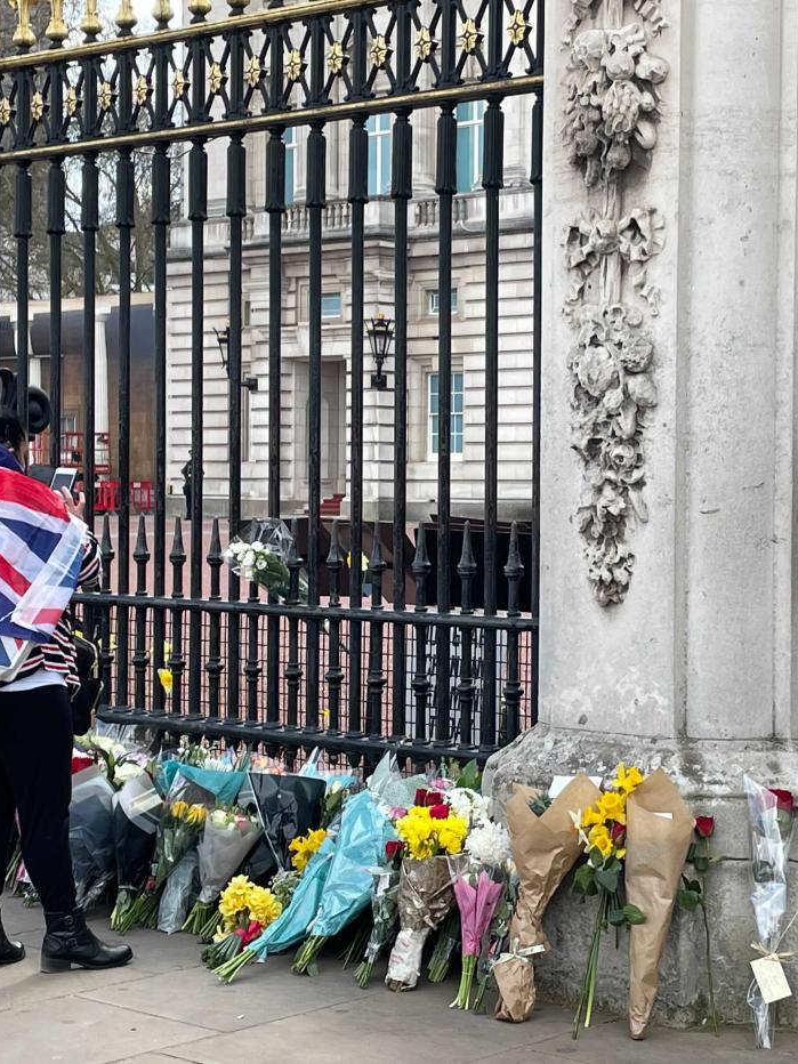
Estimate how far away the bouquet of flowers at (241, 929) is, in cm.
605.1
